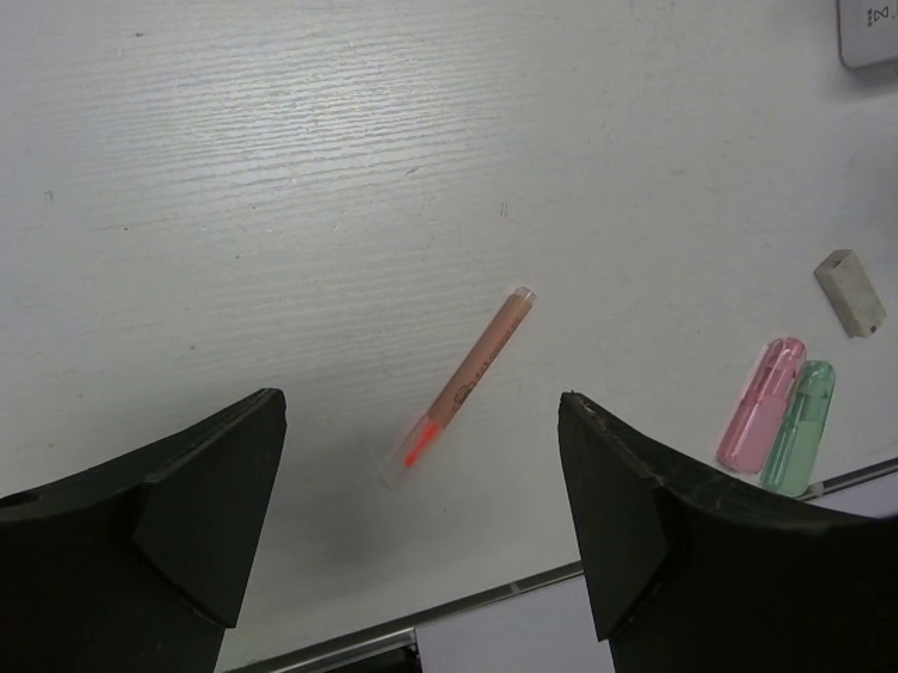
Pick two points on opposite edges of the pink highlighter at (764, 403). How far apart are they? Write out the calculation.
Real size: about 2.5 cm
Endpoints: (745, 394), (784, 413)
Size in pixels = sqrt((784 - 745)^2 + (413 - 394)^2) = 43 px
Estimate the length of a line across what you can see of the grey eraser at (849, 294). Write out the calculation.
Real size: about 2.4 cm
Endpoints: (832, 304), (870, 283)
Size in pixels = sqrt((870 - 832)^2 + (304 - 283)^2) = 43 px
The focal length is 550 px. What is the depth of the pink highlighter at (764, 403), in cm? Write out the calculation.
Distance from the camera = focal length * real size / size in pixels = 550 * 2.5 / 43 = 32.0 cm
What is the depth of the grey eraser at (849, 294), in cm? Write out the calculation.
Distance from the camera = focal length * real size / size in pixels = 550 * 2.4 / 43 = 30.7 cm
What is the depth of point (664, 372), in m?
0.313
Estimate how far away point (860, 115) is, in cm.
32.1
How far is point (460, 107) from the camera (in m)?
0.260
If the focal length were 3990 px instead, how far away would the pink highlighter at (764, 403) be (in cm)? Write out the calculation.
Distance from the camera = focal length * real size / size in pixels = 3990 * 2.5 / 43 = 232.0 cm
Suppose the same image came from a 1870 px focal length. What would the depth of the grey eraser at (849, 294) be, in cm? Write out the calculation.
Distance from the camera = focal length * real size / size in pixels = 1870 * 2.4 / 43 = 104.4 cm
